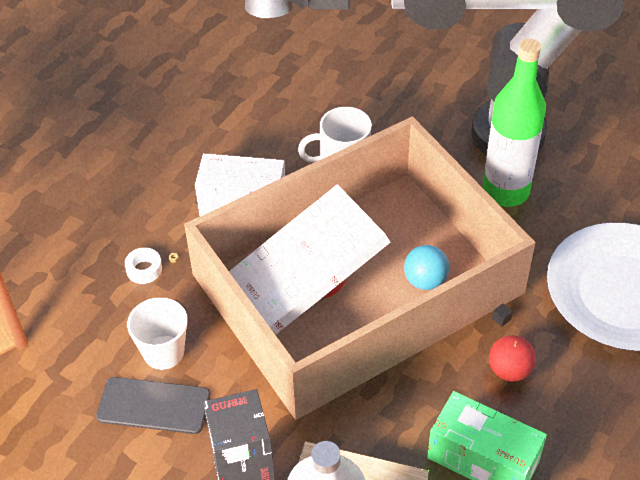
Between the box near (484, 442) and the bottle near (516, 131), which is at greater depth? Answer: the bottle
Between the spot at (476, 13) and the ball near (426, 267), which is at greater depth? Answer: the spot at (476, 13)
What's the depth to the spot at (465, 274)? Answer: 5.1 feet
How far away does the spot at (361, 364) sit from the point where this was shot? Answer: 5.1 feet
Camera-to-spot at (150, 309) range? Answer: 5.2 feet
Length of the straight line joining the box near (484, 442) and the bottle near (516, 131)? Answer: 1.6 feet
